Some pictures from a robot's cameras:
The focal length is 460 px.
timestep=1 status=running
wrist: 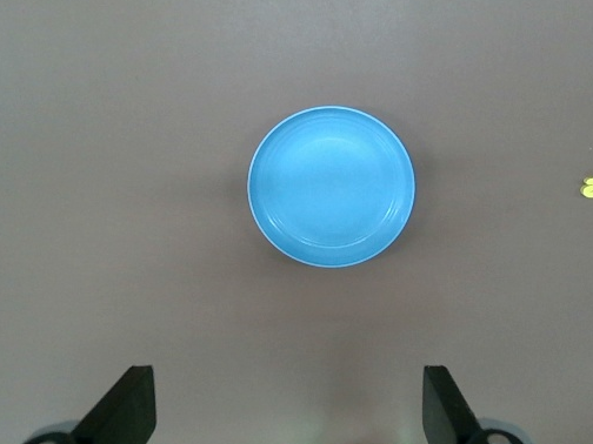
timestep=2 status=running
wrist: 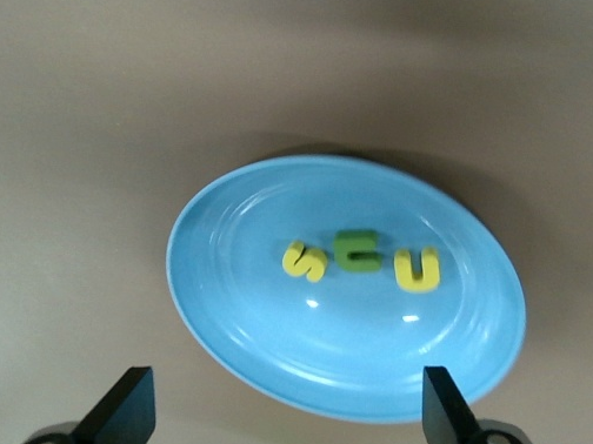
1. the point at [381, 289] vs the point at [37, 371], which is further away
The point at [37, 371]
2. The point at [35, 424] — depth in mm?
498 millimeters
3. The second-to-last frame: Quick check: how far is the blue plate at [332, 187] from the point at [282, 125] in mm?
97 millimeters
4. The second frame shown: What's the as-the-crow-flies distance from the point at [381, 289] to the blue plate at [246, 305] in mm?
87 millimeters
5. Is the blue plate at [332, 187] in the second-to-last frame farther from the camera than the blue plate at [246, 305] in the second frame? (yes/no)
Yes
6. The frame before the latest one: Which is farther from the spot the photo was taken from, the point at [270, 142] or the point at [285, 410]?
The point at [285, 410]
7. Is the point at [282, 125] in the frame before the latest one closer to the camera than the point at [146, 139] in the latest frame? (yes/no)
No
